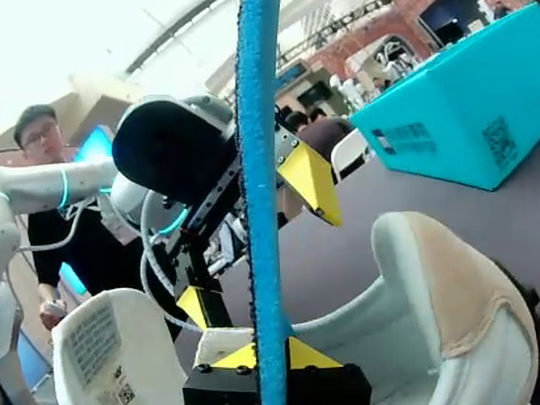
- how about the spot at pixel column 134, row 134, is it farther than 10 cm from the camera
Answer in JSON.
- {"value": true}
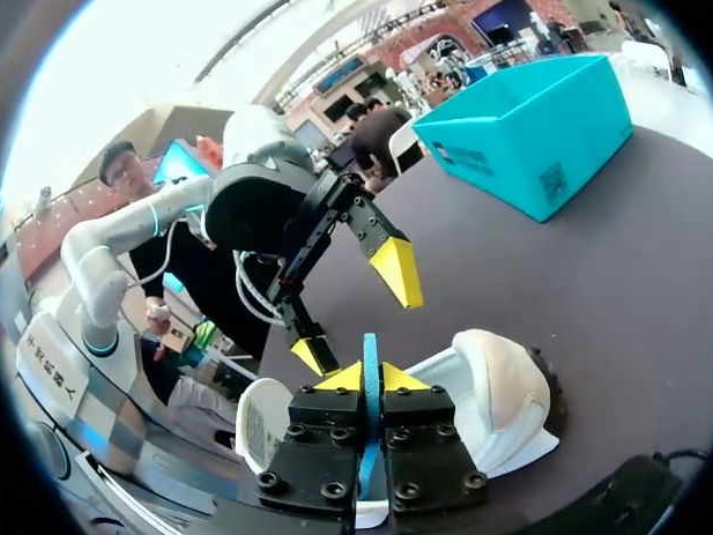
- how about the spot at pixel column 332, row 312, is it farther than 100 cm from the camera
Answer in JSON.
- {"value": false}
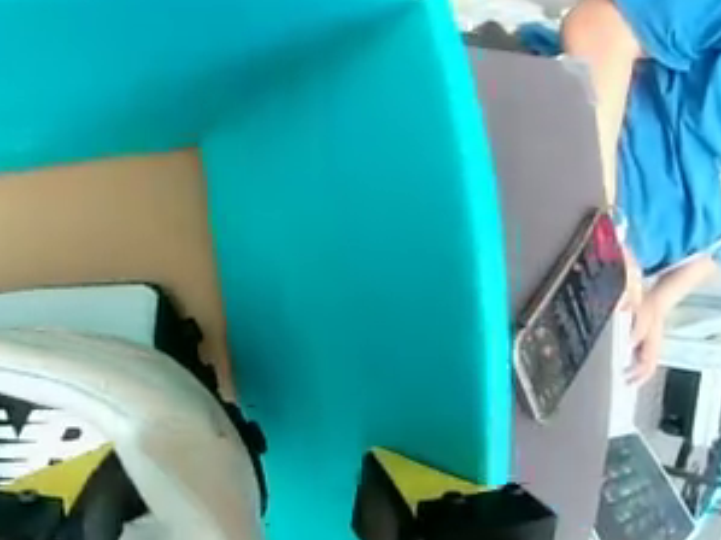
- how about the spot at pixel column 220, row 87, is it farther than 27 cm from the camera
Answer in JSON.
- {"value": false}
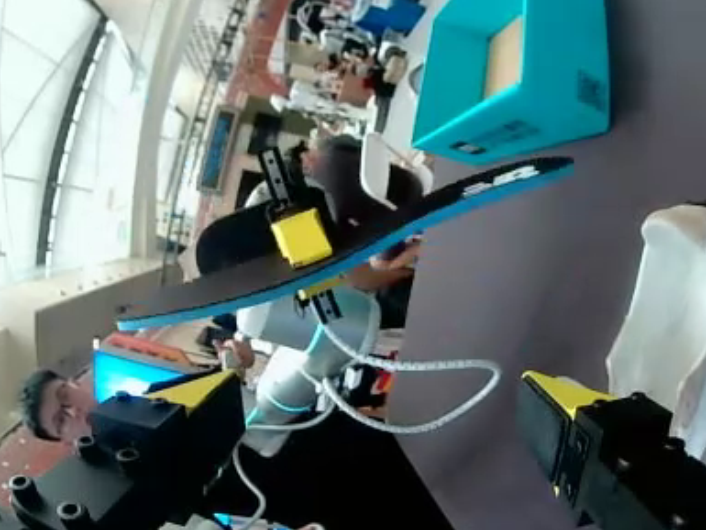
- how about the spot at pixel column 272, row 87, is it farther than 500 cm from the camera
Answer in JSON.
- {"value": true}
